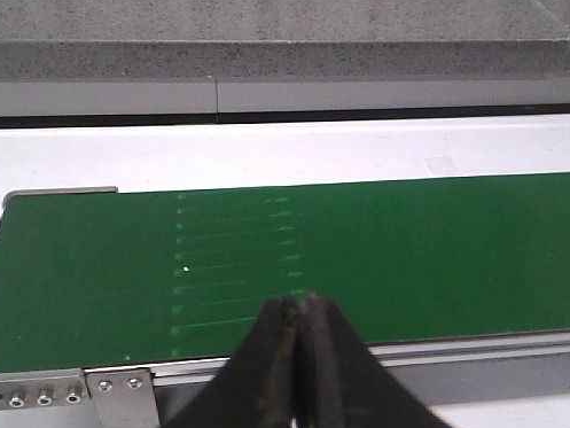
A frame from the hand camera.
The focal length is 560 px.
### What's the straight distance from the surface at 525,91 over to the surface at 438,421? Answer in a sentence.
Measured in 3D, the distance from the surface at 525,91 to the surface at 438,421 is 63.9 centimeters.

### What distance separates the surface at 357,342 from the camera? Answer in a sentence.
Relative to the camera, the surface at 357,342 sits at a depth of 9.4 centimeters.

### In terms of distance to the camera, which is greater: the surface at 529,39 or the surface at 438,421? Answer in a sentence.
Comparing the surface at 438,421 and the surface at 529,39, the more distant object is the surface at 529,39.

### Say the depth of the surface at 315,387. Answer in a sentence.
The camera depth at the surface at 315,387 is 8.7 centimeters.

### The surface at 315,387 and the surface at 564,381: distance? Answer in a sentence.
The vector from the surface at 315,387 to the surface at 564,381 has a length of 36.7 centimeters.

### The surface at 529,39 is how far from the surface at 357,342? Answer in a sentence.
The direct distance between the surface at 357,342 and the surface at 529,39 works out to 57.8 centimeters.

